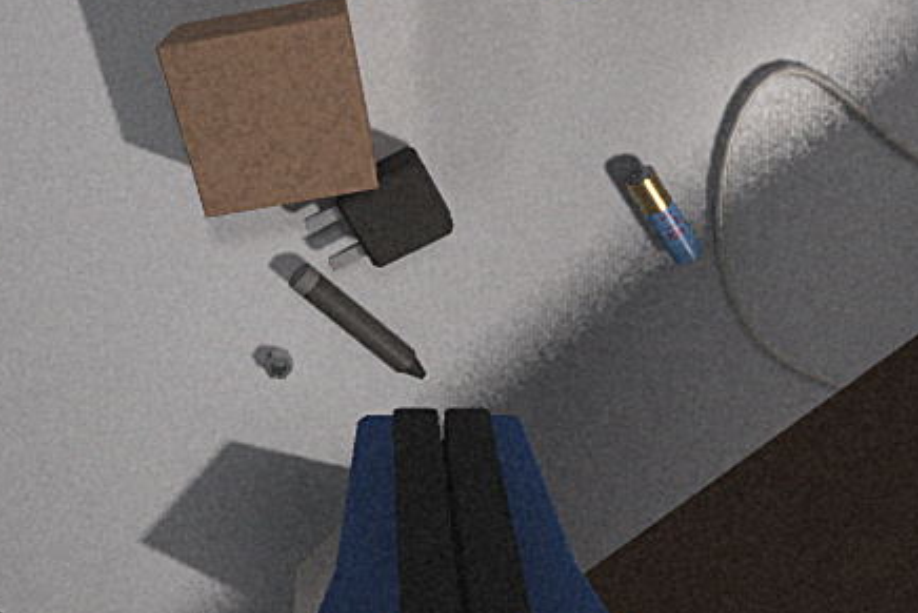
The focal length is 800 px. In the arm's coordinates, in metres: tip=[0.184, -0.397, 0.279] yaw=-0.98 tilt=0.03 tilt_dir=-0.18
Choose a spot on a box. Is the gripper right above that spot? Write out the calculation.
Box: at (270, 106)
Where the gripper would land: (379, 59)
Gap right in the image ≈ -0.043 m
Gap up in the image ≈ -0.008 m
Image right, in the arm's axes = (cos(yaw), sin(yaw)) = (cos(-0.98), sin(-0.98)) = (0.557, -0.830)
Image up, in the arm's axes = (-sin(yaw), cos(yaw)) = (0.830, 0.557)
Move = gap right * image right + gap up * image up = -0.043 * (0.557, -0.830) + (-0.008) * (0.830, 0.557) = (-0.031, 0.031) m
Target = tip + move = (0.184, -0.397) + (-0.031, 0.031) = (0.153, -0.366) m
Distance to move = sqrt((-0.031)^2 + 0.031^2) = 0.044 m
Lined up (within 0.02 m)? 0.044 >= 0.02, so no
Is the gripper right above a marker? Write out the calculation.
Marker: at (356, 321)
Where the gripper would land: (379, 59)
Gap right in the image ≈ -0.011 m
Gap up in the image ≈ -0.122 m
Image right, in the arm's axes = (cos(yaw), sin(yaw)) = (cos(-0.98), sin(-0.98)) = (0.557, -0.830)
Image up, in the arm's axes = (-sin(yaw), cos(yaw)) = (0.830, 0.557)
Move = gap right * image right + gap up * image up = -0.011 * (0.557, -0.830) + (-0.122) * (0.830, 0.557) = (-0.107, -0.059) m
Target = tip + move = (0.184, -0.397) + (-0.107, -0.059) = (0.077, -0.456) m
Distance to move = sqrt((-0.107)^2 + (-0.059)^2) = 0.122 m
Lined up (within 0.02 m)? 0.122 >= 0.02, so no
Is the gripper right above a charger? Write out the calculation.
Charger: at (388, 213)
Where the gripper would land: (379, 59)
Gap right in the image ≈ 0.003 m
Gap up in the image ≈ -0.062 m
Image right, in the arm's axes = (cos(yaw), sin(yaw)) = (cos(-0.98), sin(-0.98)) = (0.557, -0.830)
Image up, in the arm's axes = (-sin(yaw), cos(yaw)) = (0.830, 0.557)
Move = gap right * image right + gap up * image up = 0.003 * (0.557, -0.830) + (-0.062) * (0.830, 0.557) = (-0.050, -0.037) m
Target = tip + move = (0.184, -0.397) + (-0.050, -0.037) = (0.134, -0.434) m
Distance to move = sqrt((-0.050)^2 + (-0.037)^2) = 0.062 m
Lined up (within 0.02 m)? 0.062 >= 0.02, so no
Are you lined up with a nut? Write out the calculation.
Nut: at (278, 371)
Where the gripper would land: (379, 59)
Gap right in the image ≈ -0.049 m
Gap up in the image ≈ -0.156 m
Image right, in the arm's axes = (cos(yaw), sin(yaw)) = (cos(-0.98), sin(-0.98)) = (0.557, -0.830)
Image up, in the arm's axes = (-sin(yaw), cos(yaw)) = (0.830, 0.557)
Move = gap right * image right + gap up * image up = -0.049 * (0.557, -0.830) + (-0.156) * (0.830, 0.557) = (-0.157, -0.046) m
Target = tip + move = (0.184, -0.397) + (-0.157, -0.046) = (0.027, -0.443) m
Distance to move = sqrt((-0.157)^2 + (-0.046)^2) = 0.164 m
Lined up (within 0.02 m)? 0.164 >= 0.02, so no
